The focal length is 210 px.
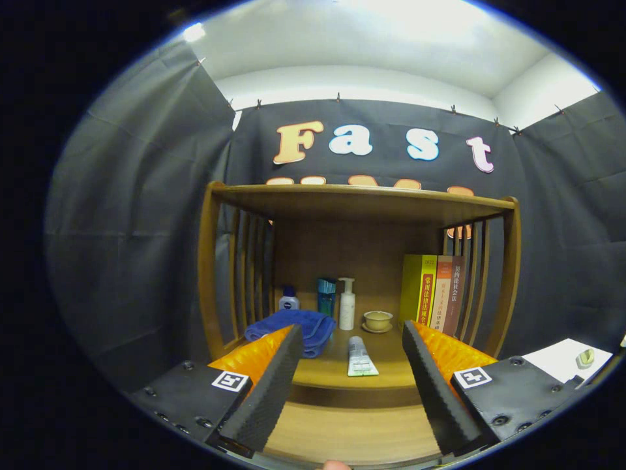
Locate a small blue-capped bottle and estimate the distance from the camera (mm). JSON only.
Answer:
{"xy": [288, 299], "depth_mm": 647}

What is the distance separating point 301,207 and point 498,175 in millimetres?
1410

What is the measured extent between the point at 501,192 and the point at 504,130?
785mm

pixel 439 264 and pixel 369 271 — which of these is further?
pixel 369 271

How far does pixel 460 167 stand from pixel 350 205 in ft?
3.71

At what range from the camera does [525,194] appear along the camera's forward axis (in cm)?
90.3

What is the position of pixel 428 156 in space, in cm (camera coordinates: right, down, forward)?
(68.6, -57.4, 109.7)

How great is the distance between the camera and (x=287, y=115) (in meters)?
1.34

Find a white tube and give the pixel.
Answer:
[362,359]

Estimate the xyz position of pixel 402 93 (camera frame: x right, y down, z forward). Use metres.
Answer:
(0.675, -1.413, 1.322)

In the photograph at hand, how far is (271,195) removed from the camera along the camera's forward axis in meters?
0.37

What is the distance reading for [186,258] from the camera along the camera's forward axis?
88.3 centimetres

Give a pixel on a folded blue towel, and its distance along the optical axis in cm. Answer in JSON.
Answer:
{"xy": [315, 328], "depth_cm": 48.4}

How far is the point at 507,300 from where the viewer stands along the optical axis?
0.25 m

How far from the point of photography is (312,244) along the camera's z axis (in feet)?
2.29

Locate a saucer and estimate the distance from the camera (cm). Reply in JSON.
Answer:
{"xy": [377, 330], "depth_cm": 56.9}

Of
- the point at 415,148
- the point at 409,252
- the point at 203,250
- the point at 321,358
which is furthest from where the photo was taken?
the point at 415,148

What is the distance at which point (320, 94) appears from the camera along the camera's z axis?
1421 millimetres

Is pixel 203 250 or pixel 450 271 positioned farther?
pixel 450 271

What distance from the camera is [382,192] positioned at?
308 mm

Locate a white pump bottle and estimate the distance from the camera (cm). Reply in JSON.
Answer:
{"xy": [347, 303], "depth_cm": 61.9}

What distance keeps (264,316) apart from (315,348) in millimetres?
221
